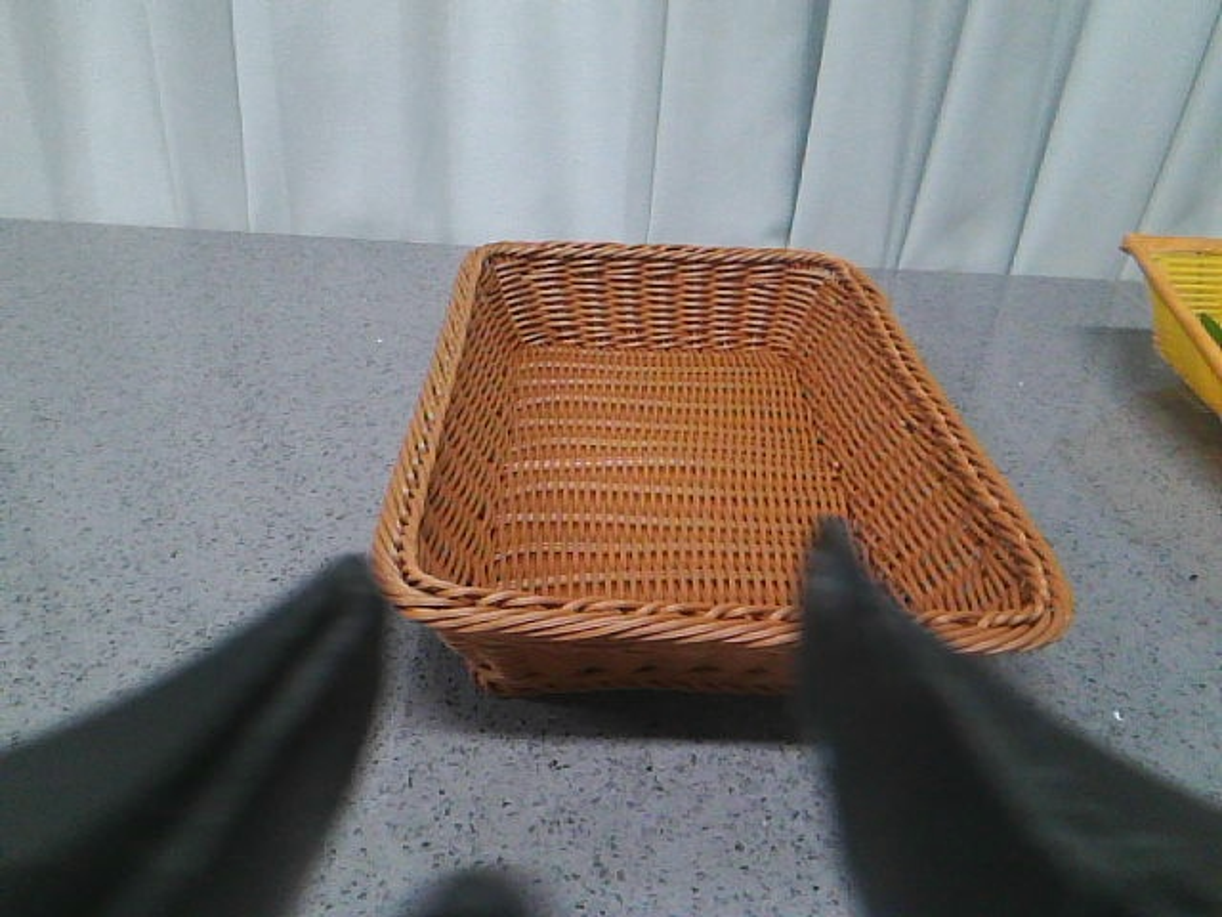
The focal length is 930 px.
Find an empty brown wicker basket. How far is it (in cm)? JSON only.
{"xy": [461, 392], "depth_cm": 44.1}
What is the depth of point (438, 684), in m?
0.36
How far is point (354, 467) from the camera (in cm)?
47.7
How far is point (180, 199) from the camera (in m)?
0.73
